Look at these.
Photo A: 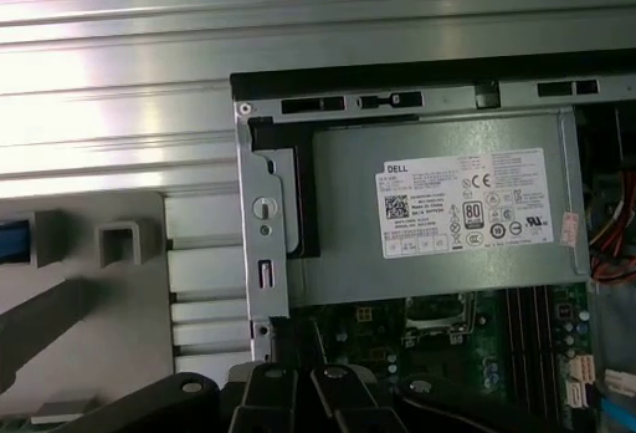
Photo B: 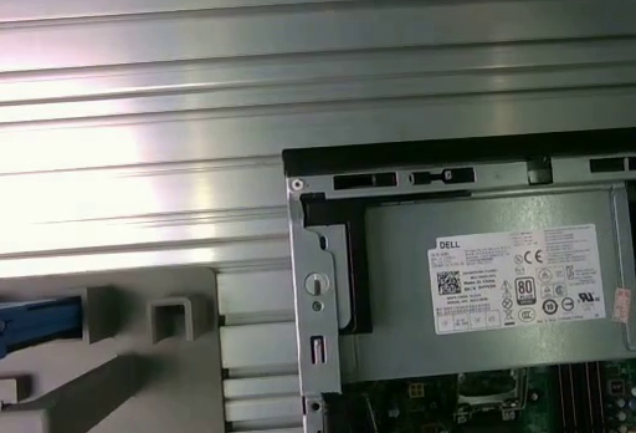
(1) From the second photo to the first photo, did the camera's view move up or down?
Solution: down
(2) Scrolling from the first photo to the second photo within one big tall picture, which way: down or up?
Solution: up
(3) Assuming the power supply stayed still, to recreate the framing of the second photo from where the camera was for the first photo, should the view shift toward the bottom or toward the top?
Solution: toward the top
